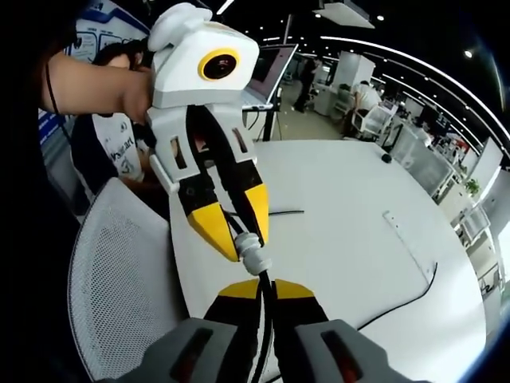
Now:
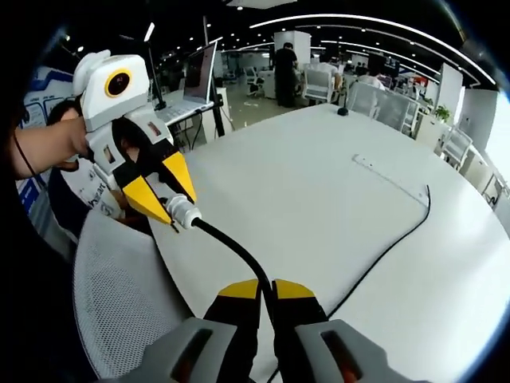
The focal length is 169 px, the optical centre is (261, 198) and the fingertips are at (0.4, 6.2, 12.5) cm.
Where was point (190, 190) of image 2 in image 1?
[264, 231]
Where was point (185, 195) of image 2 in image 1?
[258, 235]
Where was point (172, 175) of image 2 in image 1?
[252, 210]
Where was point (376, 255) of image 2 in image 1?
[374, 315]
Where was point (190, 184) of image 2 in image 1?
[266, 224]
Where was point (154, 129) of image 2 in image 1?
[240, 141]
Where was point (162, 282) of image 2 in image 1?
[166, 276]
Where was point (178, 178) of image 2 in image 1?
[256, 215]
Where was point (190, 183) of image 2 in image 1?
[267, 223]
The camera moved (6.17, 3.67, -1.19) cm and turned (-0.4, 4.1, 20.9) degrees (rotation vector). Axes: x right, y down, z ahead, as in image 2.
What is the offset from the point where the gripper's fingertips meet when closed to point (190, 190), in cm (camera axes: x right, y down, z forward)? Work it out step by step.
Same point in image 1: (264, 231)
Lens distortion: small
Corrected for the turn = (264, 231) rotated by (0.4, -4.1, -20.9) degrees = (264, 229)
Shift in x = 264 - 190 = 74 px
Pixels from centre = 264 - 261 = 3 px
Depth = (focal length * move right - pixels from centre * move ahead) / shift = (169 * 6.17 - 3 * (-1.19)) / 74 = (1042.73 - (-3.57)) / 74 = 1046.3 / 74 = 14.1 cm
Right of the camera ~ -6.3 cm
Down from the camera ~ -0.7 cm
Offset = (right, down, depth) - fingertips = (-6.3, -0.7, 14.1) - (0.4, 6.2, 12.5) = (-6.7, -6.9, 1.6) cm
Is that point where the fingertips would close? no
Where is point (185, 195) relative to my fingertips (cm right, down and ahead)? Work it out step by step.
Same point in image 1: (258, 235)
Lens distortion: too large to triangulate
Estimated depth ~ 13.5 cm
Right of the camera ~ -6.5 cm
Down from the camera ~ -0.3 cm
Offset = (right, down, depth) - fingertips = (-6.5, -0.3, 13.5) - (0.4, 6.2, 12.5) = (-6.9, -6.5, 1.0) cm
Is that point where the fingertips would close? no
